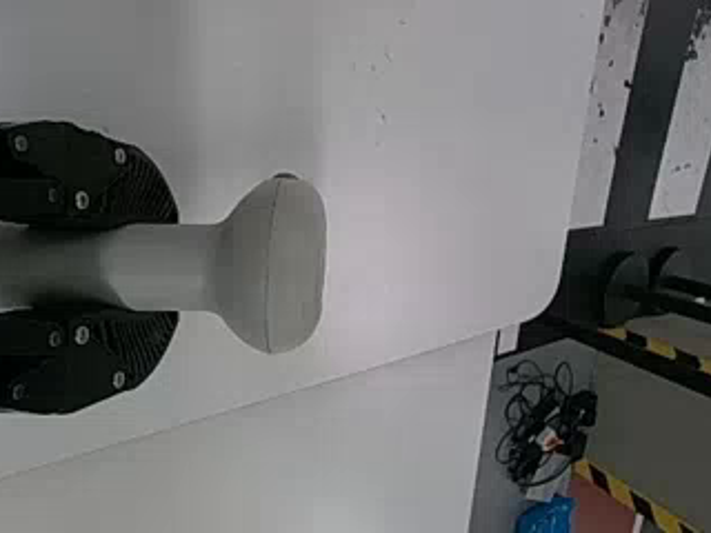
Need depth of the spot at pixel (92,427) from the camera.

25.8 cm

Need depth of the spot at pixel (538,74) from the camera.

37.5 cm

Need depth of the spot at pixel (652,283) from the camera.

221.6 cm

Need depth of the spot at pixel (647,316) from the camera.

217.0 cm

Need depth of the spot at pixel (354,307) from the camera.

33.7 cm

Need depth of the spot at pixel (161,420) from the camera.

28.0 cm

